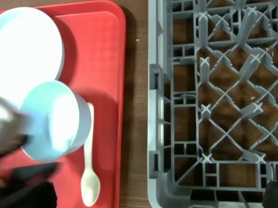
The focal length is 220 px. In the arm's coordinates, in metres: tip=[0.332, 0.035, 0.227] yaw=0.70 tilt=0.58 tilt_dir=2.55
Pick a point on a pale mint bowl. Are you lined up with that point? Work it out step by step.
Pale mint bowl: at (54, 120)
Spot straight below the gripper: (186, 154)
Gap right in the picture: about -0.221 m
Gap up in the picture: about 0.049 m
Picture right, in the arm's axes = (cos(yaw), sin(yaw)) = (cos(0.70), sin(0.70)) = (0.765, 0.644)
Picture up, in the arm's axes = (-sin(yaw), cos(yaw)) = (-0.644, 0.765)
Move = gap right * picture right + gap up * picture up = -0.221 * (0.765, 0.644) + 0.049 * (-0.644, 0.765) = (-0.201, -0.105) m
Goal = tip + move = (0.332, 0.035) + (-0.201, -0.105) = (0.131, -0.070) m
Distance to move = sqrt((-0.201)^2 + (-0.105)^2) = 0.227 m
Lined up (within 0.02 m)? 0.227 >= 0.02, so no
